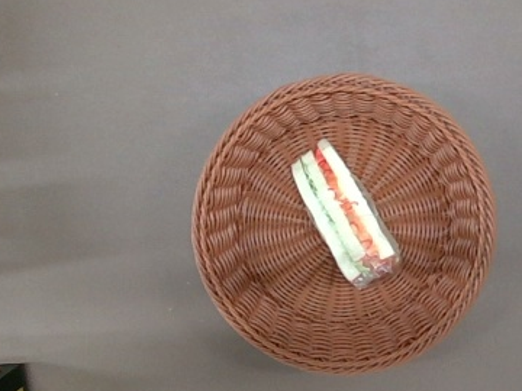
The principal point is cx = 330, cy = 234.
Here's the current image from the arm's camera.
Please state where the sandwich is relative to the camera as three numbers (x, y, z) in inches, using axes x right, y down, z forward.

1.1, 0.5, 19.4

